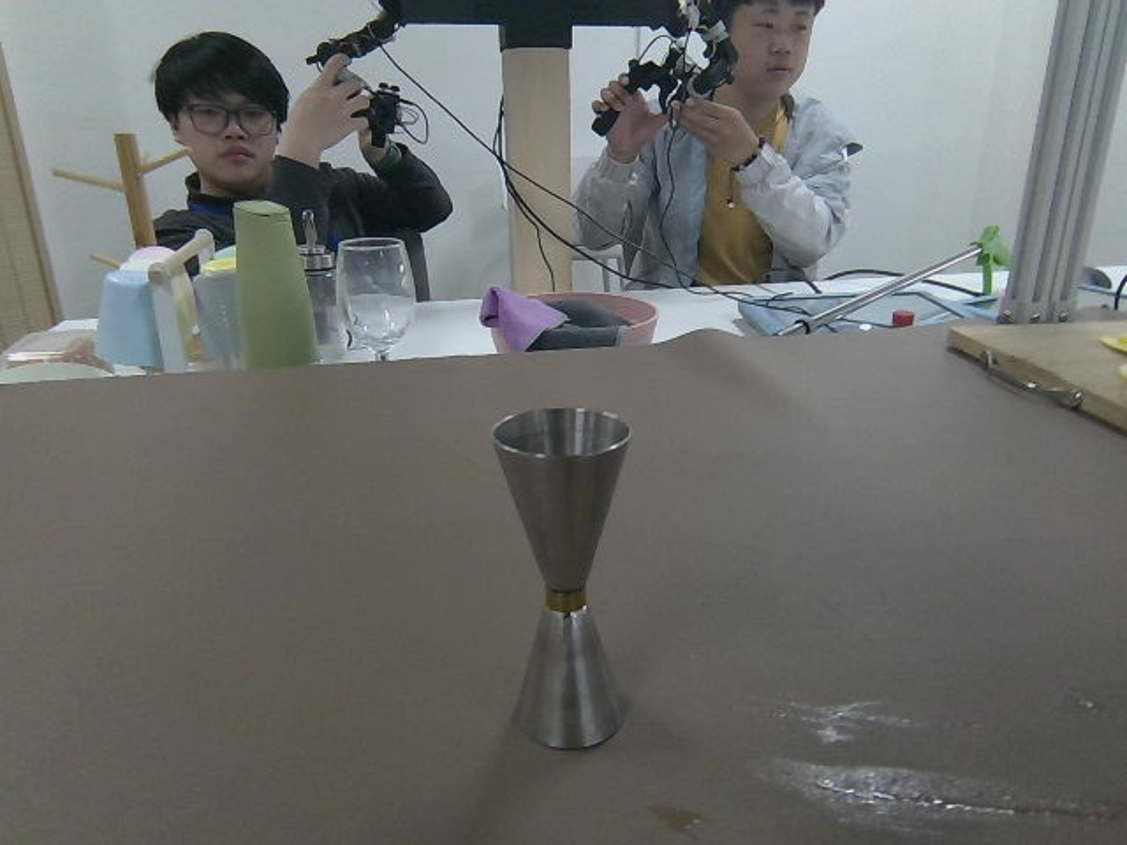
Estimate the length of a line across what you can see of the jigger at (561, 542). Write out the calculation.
Physical size ≈ 12.3 cm
Opposite edges: (561, 409), (561, 747)
Apparent size = 747 − 409 = 338 px
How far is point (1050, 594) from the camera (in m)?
0.386
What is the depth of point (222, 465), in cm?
52.9
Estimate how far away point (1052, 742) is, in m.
0.297
